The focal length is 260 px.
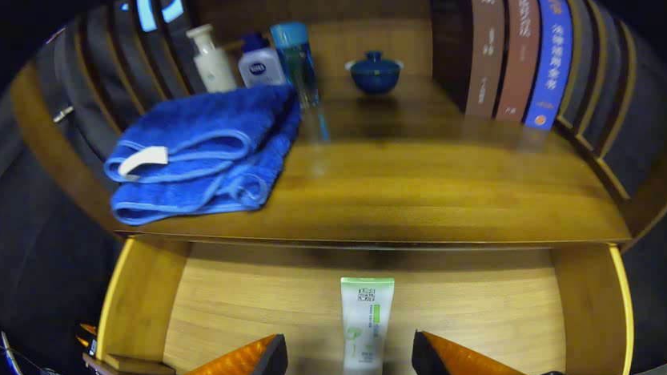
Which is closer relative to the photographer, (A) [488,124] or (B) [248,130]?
(B) [248,130]

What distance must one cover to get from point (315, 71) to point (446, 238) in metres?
0.39

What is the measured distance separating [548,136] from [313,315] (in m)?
0.37

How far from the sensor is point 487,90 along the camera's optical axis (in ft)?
0.80

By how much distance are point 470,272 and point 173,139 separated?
1.128 feet

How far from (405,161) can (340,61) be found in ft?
0.93

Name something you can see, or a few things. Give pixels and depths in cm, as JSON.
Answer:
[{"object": "countertop", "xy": [424, 191], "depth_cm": 19.7}, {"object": "small blue lidded pot", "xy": [375, 70], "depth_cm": 29.5}, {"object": "open drawer", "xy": [139, 312], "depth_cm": 20.6}, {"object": "folded blue towel", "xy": [202, 151], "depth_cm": 20.0}]

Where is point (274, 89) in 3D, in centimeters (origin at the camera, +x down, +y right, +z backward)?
(-12.4, -6.4, -26.2)

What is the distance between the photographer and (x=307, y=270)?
0.922 ft

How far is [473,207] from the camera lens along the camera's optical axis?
0.586 ft

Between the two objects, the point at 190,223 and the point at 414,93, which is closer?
the point at 190,223

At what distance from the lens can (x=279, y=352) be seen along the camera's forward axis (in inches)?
4.24

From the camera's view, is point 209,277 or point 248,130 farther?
point 209,277

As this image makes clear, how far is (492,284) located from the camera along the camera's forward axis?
0.23 m

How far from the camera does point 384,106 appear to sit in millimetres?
313

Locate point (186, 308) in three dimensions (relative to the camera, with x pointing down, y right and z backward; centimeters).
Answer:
(16.4, -19.2, -26.3)

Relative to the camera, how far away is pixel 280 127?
25.0 cm

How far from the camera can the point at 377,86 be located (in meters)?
0.32
